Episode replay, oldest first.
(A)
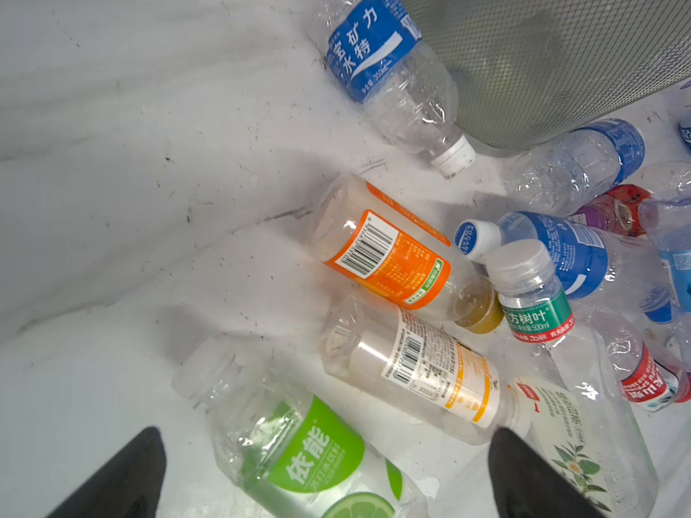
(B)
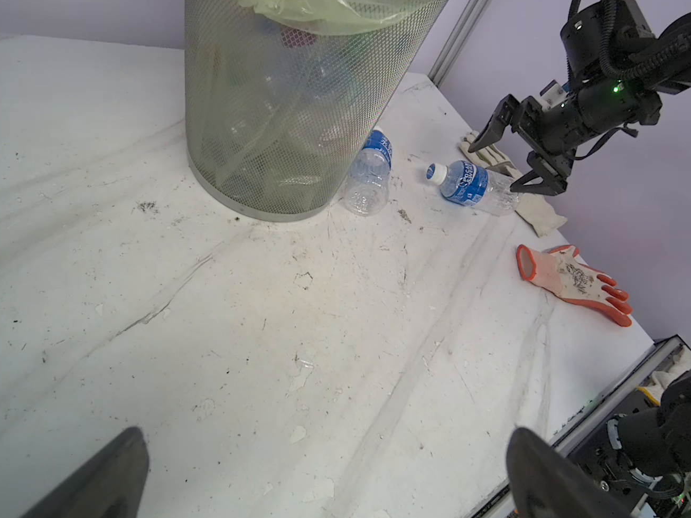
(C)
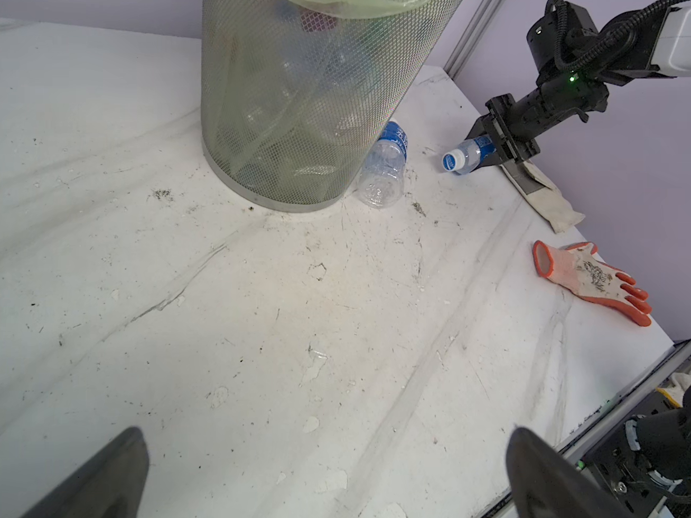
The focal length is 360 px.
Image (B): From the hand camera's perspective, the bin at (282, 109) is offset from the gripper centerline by 4.5 centimetres up.
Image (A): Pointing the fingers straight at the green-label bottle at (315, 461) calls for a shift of 0.6 centimetres to the left and 9.4 centimetres down.
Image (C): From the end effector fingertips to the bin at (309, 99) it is 29.4 centimetres.
